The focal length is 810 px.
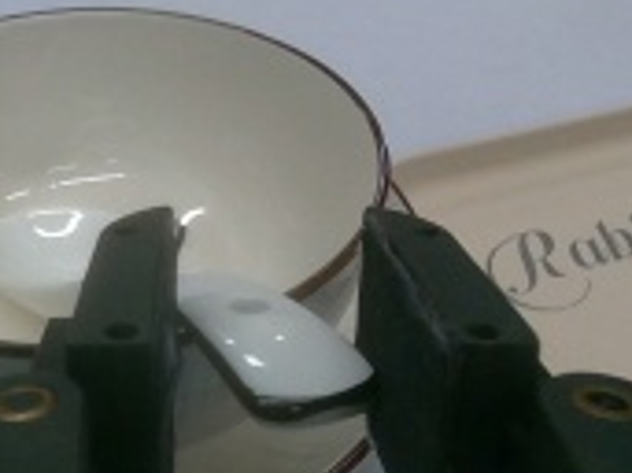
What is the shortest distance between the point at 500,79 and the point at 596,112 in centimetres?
4.0

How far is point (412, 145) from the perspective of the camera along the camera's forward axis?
298 millimetres

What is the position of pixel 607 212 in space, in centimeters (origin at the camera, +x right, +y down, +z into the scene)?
(9.2, -0.8, 27.3)

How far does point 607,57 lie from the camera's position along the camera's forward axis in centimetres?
36.9

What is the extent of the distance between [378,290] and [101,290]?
0.033 meters

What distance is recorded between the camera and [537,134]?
291mm

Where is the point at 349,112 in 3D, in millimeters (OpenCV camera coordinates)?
(6, -27, 176)

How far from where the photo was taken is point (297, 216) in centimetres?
18.4

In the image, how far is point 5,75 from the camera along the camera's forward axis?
0.607 ft

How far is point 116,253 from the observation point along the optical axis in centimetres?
9.3

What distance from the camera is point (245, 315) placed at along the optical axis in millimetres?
98

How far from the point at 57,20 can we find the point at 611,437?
0.536ft

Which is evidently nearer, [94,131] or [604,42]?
[94,131]

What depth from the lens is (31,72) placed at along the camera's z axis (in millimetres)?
188

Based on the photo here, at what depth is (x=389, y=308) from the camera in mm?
93

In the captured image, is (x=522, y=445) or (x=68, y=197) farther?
(x=68, y=197)

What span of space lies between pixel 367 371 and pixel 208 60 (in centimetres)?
12.1

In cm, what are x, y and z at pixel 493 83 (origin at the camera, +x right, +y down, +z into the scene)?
(7.1, -6.3, 34.2)

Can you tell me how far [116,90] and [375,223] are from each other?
0.117m

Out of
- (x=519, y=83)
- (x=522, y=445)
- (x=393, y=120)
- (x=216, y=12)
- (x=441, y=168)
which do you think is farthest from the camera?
(x=216, y=12)

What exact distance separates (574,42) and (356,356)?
316mm

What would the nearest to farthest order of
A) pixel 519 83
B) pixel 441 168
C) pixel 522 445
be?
pixel 522 445
pixel 441 168
pixel 519 83

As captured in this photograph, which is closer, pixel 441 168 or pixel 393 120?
pixel 441 168
